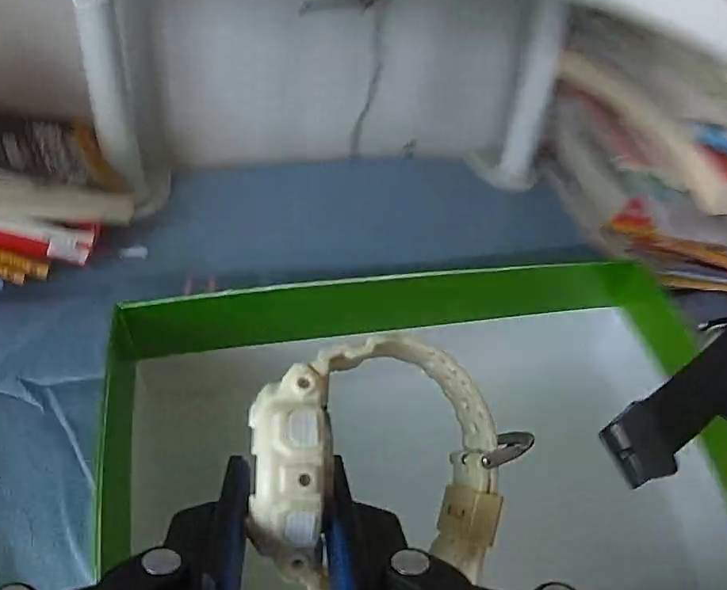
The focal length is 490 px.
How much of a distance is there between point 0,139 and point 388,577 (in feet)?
1.231

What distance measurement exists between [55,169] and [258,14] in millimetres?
204

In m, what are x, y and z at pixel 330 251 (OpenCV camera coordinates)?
(-0.023, -0.031, 0.351)

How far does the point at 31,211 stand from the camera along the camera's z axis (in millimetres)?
250

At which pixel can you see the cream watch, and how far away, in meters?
(292, 458), 0.094 meters

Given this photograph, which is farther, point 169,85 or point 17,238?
point 169,85

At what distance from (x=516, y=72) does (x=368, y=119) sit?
15.5 cm

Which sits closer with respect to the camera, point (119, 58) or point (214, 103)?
point (119, 58)

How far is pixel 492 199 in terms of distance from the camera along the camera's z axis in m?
0.426

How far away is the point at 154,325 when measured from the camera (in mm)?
191

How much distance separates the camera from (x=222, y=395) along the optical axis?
7.97 inches

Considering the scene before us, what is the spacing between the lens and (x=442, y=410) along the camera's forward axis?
0.232 metres

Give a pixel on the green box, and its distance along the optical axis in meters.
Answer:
[361,307], 0.222 meters

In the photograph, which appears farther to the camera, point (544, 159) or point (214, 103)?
point (544, 159)

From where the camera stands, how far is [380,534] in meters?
0.087

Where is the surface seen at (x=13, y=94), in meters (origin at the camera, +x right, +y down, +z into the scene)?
(-0.286, -0.183, 0.311)

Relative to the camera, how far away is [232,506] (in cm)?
8.9

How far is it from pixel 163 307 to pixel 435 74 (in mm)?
356

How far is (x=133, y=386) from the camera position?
18.6 cm
